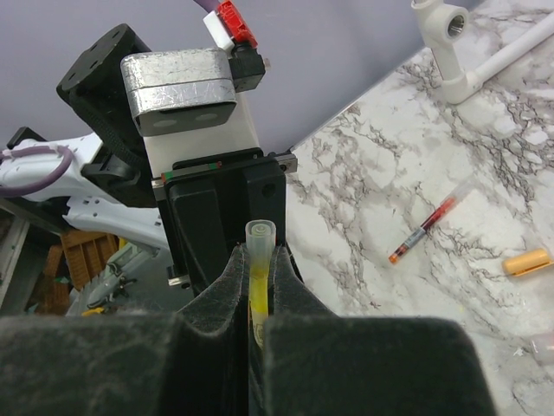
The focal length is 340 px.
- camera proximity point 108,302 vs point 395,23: Point 395,23
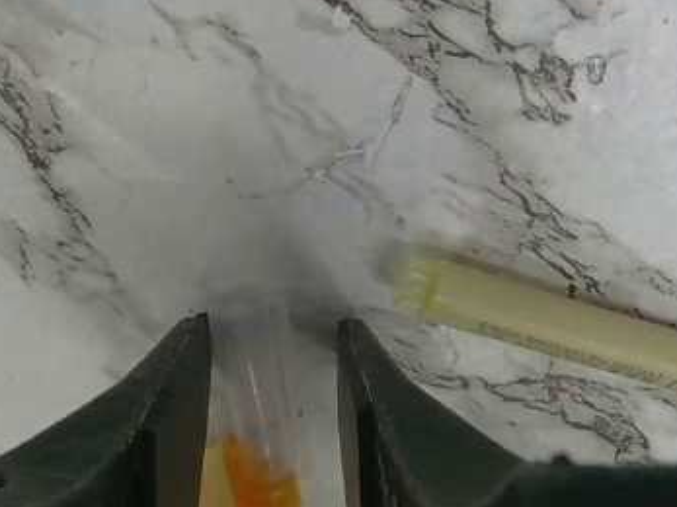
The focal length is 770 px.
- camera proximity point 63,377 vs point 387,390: Point 387,390
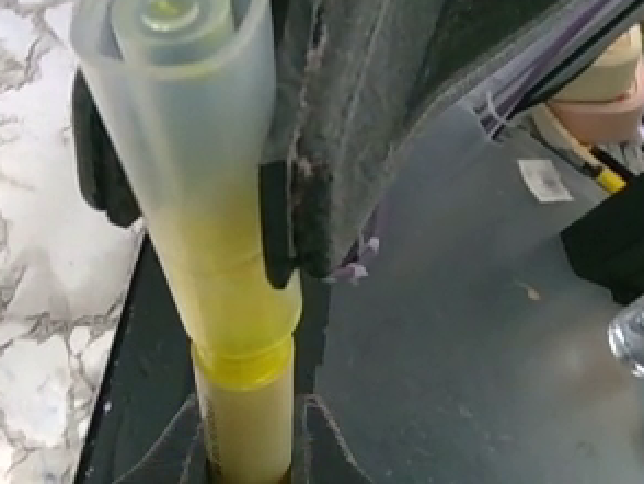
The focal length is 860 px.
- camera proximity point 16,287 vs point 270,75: Point 270,75
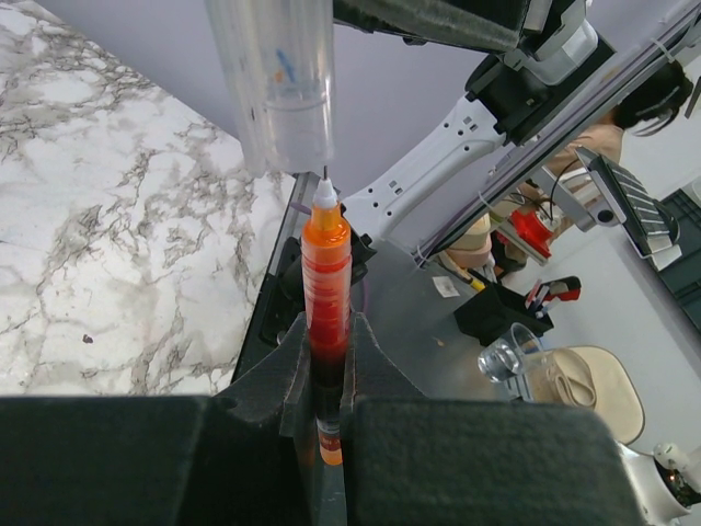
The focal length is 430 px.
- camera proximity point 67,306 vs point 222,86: Point 67,306
